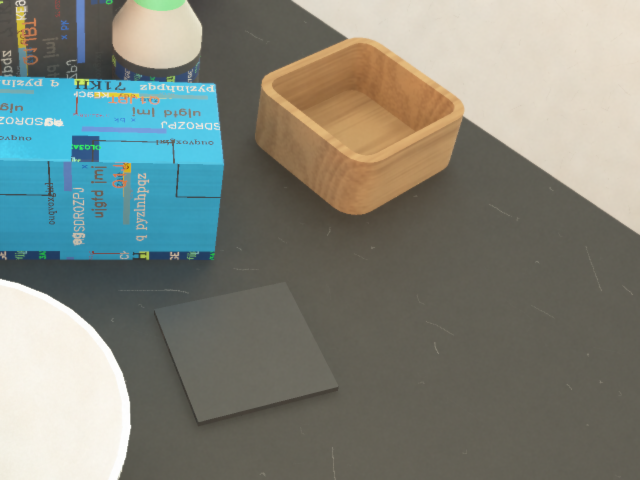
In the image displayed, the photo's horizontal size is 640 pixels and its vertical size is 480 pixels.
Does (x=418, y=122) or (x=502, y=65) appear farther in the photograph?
(x=502, y=65)

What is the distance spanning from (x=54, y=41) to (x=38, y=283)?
136mm

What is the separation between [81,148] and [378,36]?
1.978 ft

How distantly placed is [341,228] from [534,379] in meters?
0.142

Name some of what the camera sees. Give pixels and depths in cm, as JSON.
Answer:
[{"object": "tray", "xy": [362, 118], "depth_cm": 68.6}]

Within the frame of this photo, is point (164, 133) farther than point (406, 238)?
No

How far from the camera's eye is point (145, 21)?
22.77 inches

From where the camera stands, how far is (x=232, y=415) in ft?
1.666

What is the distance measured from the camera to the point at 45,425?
0.476 metres

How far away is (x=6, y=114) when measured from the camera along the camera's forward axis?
1.751 ft

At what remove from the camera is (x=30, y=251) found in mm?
557

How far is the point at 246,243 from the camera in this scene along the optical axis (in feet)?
1.948

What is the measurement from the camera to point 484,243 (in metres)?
0.622

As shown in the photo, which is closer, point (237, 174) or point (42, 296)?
point (42, 296)

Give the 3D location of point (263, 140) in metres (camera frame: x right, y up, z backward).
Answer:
(-0.035, 0.061, -0.649)

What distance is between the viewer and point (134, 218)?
1.804 feet

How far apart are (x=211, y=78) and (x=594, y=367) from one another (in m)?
0.310

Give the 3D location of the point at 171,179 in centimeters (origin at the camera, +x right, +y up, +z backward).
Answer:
(-7.5, 3.1, -53.4)
